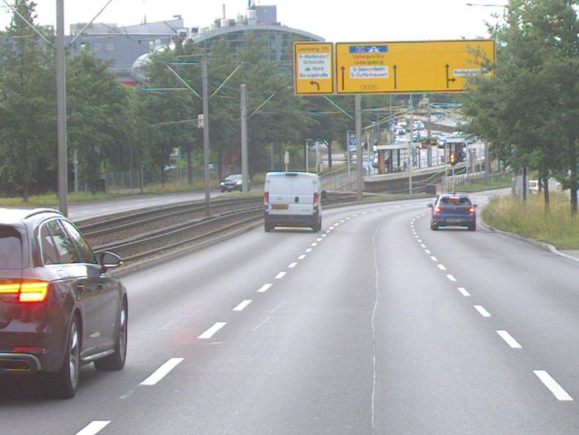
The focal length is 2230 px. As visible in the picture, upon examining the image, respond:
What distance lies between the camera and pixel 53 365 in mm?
15341

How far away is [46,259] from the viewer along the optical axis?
1533 centimetres

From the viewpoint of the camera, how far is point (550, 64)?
227 feet

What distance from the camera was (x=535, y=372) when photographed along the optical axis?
1958 centimetres

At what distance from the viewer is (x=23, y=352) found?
594 inches

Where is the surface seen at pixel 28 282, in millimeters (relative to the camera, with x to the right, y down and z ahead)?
(-1767, 434, 15242)

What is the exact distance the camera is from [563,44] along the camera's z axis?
72462 millimetres

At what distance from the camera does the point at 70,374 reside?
51.2ft

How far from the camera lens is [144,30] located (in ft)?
199

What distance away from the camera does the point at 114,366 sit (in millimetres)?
18671
